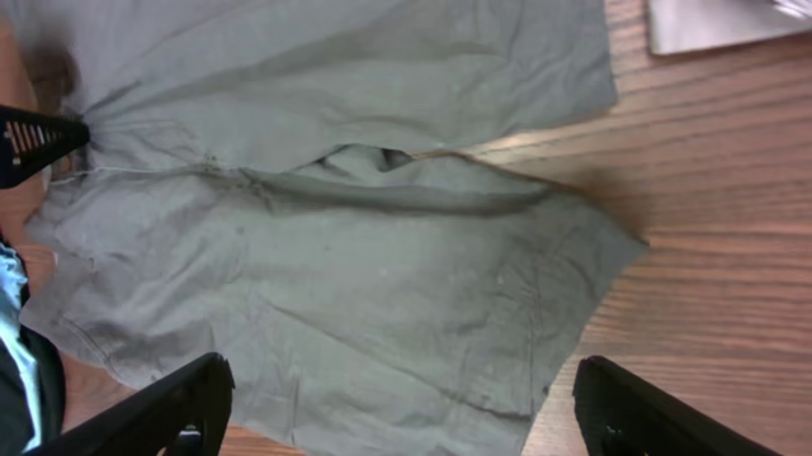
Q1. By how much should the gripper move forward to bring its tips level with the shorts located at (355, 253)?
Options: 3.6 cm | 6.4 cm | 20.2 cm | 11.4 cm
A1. 20.2 cm

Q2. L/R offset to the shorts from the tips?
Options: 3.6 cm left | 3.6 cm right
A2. 3.6 cm left

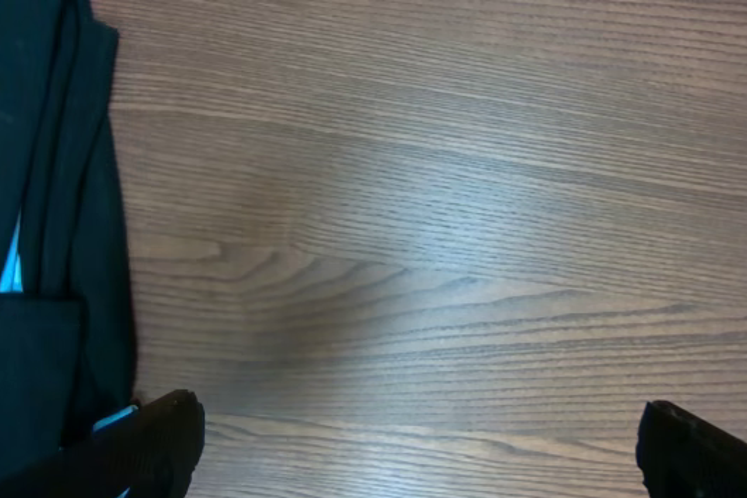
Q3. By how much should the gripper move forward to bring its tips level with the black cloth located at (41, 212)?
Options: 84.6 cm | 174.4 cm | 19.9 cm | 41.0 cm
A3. 19.9 cm

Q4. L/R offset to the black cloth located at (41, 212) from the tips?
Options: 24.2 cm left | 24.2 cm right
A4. 24.2 cm left

